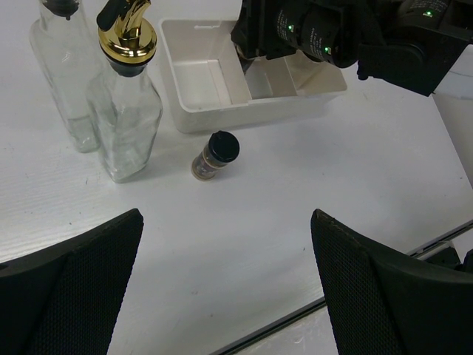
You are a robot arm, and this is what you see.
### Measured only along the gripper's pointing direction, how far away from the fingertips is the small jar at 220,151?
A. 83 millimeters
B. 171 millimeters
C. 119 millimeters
B.

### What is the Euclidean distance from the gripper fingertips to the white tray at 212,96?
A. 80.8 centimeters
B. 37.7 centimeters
B.

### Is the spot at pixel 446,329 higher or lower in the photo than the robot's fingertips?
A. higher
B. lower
B.

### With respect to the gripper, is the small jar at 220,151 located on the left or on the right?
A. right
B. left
B.

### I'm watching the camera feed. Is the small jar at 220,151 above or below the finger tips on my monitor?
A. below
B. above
B.

